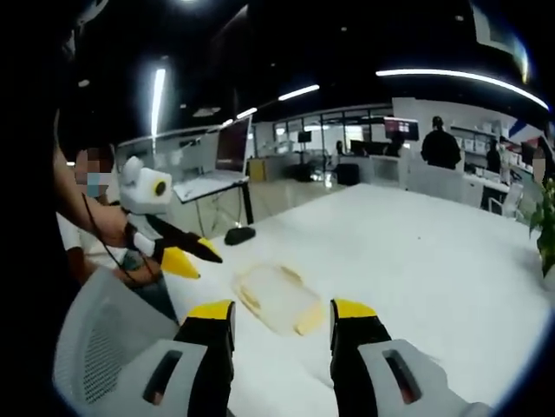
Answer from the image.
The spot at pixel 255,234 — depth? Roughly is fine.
The z-distance from the camera to the spot at pixel 255,234 is 561 millimetres.
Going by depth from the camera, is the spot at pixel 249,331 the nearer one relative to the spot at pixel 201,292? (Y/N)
Y
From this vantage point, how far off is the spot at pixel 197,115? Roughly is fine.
From where the picture was taken, the spot at pixel 197,115 is about 4413 millimetres away.
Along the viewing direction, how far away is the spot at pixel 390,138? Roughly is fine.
Judging by eye, the spot at pixel 390,138 is 2458 millimetres from the camera.
